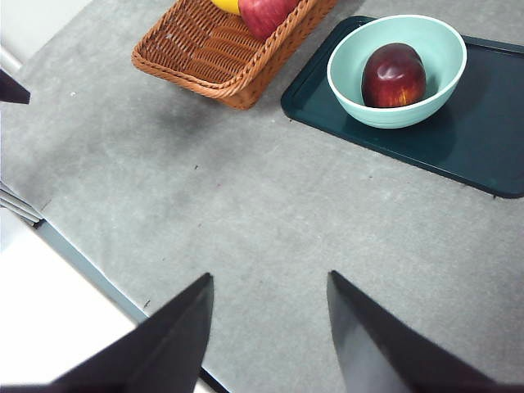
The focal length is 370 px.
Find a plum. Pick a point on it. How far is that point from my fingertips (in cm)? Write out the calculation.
Where the fingertips would meet: at (271, 284), depth ≈ 12.3 cm
Plum: at (393, 75), depth ≈ 32.8 cm
Ahead = object depth − fingertip depth = 32.8 − 12.3 = 20.5 cm
Right of the fingertips ≈ 11.0 cm
Down from the fingertips ≈ -13.6 cm
Total distance = √(ahead² + right² + down²) = √(20.5² + 11.0² + (-13.6)²) = 26.9 cm
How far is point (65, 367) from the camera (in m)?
0.36
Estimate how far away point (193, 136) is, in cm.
45.5
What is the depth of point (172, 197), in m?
0.42
